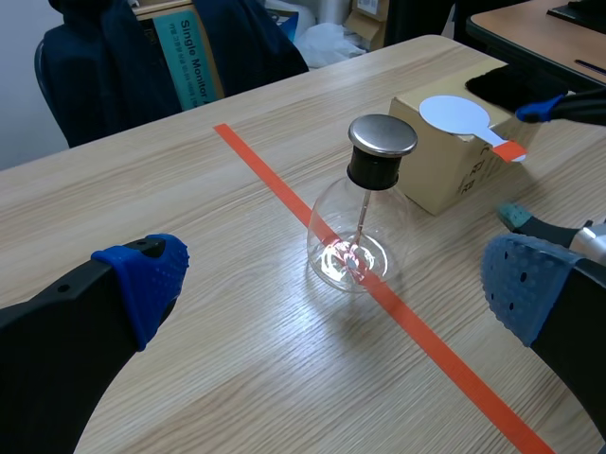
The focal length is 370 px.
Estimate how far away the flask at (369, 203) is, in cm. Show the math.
True size ~ 7.6 cm
Endpoints: (317, 199), (407, 206)
Size in pixels = sqrt((407 - 317)**2 + (206 - 199)**2) = 90 px
Distance from the camera = focal length * true size / size in pixels = 370 * 7.6 / 90 = 31.2 cm
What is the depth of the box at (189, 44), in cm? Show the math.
True size ~ 7.4 cm
Endpoints: (164, 57), (206, 36)
Size in pixels = sqrt((206 - 164)**2 + (57 - 36)**2) = 47 px
Distance from the camera = focal length * true size / size in pixels = 370 * 7.4 / 47 = 58.3 cm
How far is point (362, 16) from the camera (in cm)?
211.4
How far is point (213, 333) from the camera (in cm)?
32.4
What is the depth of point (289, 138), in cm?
50.7
